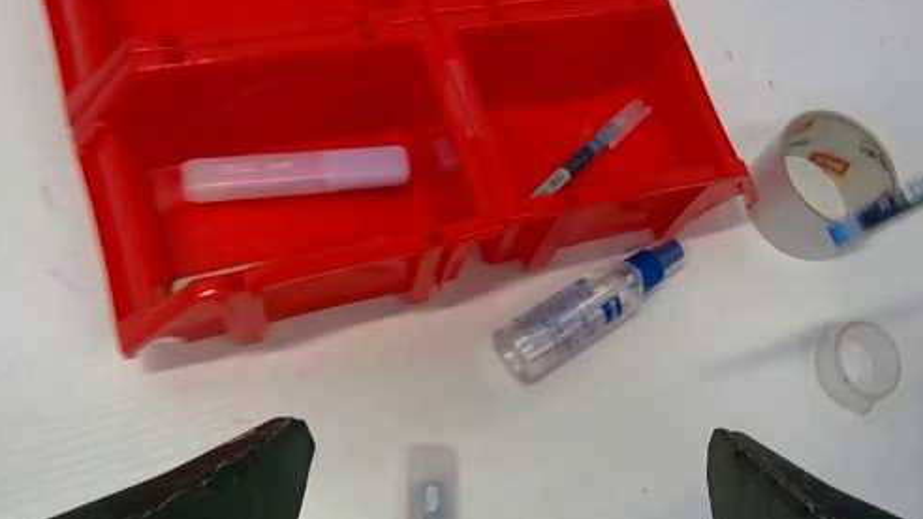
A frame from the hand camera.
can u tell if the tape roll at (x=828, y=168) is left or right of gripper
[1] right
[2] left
[1]
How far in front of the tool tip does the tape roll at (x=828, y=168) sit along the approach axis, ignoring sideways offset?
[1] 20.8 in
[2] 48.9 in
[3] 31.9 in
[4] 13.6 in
[4]
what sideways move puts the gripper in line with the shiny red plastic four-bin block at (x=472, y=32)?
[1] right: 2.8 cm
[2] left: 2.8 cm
[2]
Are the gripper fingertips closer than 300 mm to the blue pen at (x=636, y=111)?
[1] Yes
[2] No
[2]
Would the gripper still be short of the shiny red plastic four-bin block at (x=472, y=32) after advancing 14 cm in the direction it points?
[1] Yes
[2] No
[1]
